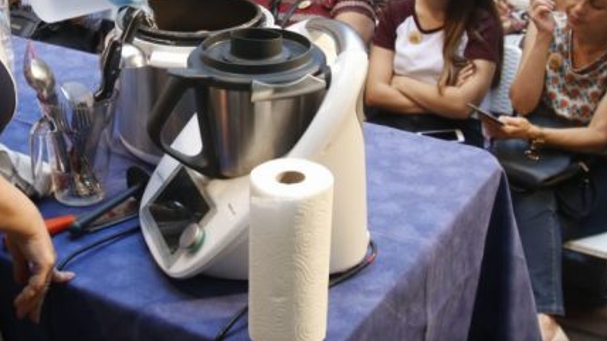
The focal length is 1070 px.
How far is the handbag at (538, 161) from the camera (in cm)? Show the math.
Edges: (490, 149), (585, 170)
Physical span ≈ 28.7 cm
Span in pixels = sqrt((585 - 490)^2 + (170 - 149)^2) = 97 px
Distance from the camera = focal length * physical span / span in pixels = 1070 * 28.7 / 97 = 316.6 cm
